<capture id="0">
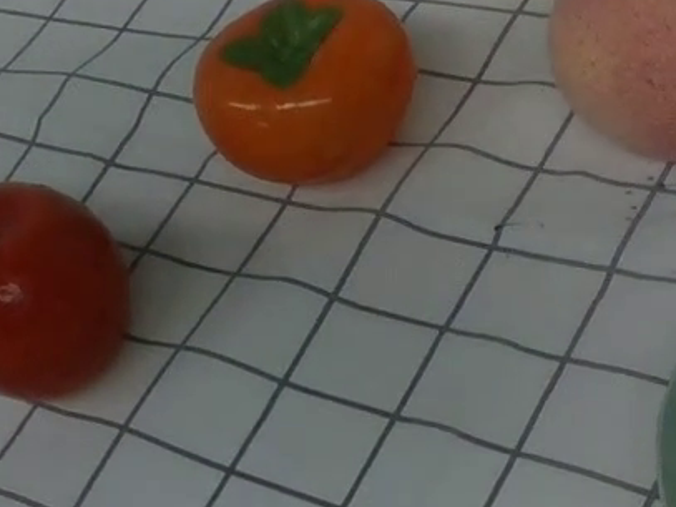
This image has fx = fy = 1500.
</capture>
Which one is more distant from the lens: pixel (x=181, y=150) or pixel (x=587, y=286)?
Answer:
pixel (x=181, y=150)
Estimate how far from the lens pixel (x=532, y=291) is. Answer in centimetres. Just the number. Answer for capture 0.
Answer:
55.2
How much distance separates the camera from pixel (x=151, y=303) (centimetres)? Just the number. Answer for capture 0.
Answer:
60.9
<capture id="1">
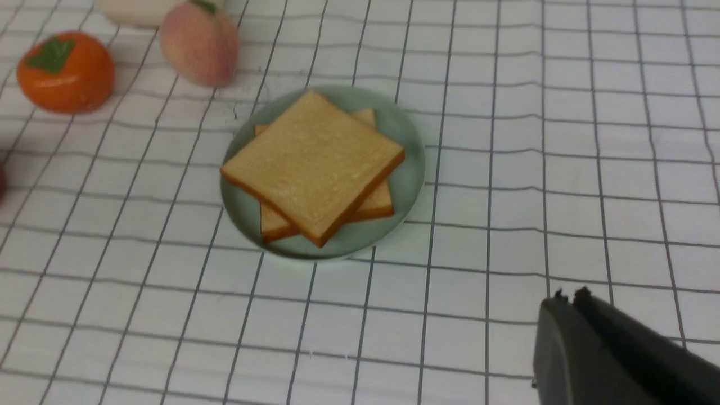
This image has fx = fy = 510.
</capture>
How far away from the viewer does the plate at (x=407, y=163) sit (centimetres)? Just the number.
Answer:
46.9
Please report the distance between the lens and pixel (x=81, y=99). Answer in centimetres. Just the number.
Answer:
51.0
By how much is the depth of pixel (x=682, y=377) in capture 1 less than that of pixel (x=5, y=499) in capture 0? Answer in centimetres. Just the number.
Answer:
48.4
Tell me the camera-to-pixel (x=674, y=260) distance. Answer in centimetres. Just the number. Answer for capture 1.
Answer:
40.8
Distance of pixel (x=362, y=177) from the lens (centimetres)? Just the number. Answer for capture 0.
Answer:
62.0
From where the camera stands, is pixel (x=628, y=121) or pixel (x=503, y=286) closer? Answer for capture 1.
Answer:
pixel (x=503, y=286)
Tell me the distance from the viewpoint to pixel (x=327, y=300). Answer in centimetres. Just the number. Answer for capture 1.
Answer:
41.9
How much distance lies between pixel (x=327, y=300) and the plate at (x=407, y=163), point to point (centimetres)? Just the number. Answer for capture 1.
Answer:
14.5
